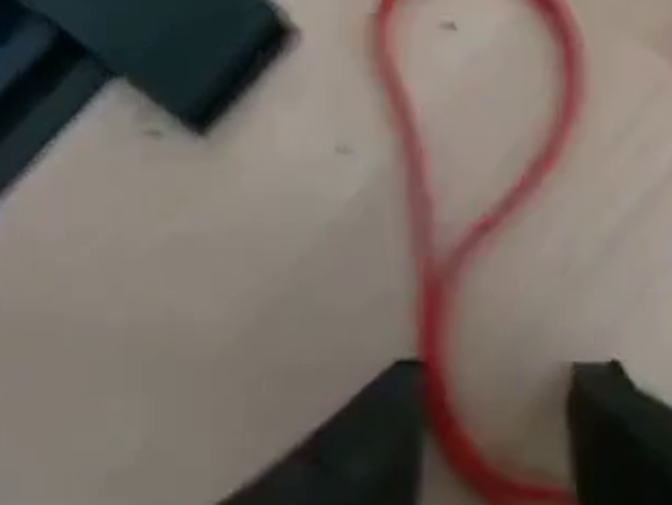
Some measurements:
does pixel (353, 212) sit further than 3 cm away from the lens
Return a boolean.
true

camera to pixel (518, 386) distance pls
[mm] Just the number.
75

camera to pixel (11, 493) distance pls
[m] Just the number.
0.081

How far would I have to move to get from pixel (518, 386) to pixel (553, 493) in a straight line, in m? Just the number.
0.012

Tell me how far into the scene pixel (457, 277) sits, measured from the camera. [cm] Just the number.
7.5

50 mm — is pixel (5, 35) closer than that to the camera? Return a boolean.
false

